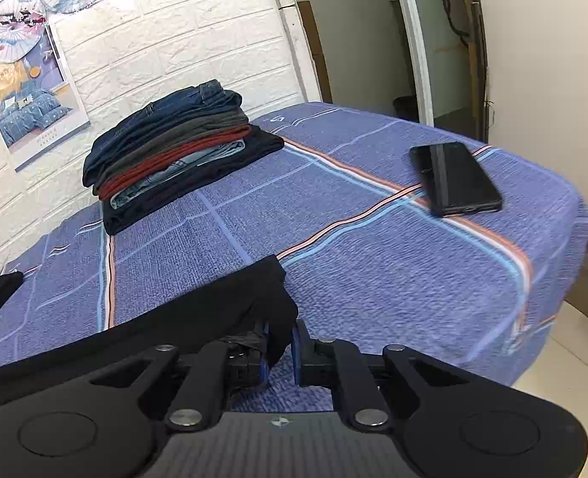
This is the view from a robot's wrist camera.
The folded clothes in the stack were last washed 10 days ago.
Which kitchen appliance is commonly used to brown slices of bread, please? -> A toaster
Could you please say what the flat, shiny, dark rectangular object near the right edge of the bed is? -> It is a mobile phone.
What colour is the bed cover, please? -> Blue
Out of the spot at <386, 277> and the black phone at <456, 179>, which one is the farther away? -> The black phone
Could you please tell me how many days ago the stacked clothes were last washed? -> They were last washed 10 days ago.
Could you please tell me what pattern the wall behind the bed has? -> A brick pattern
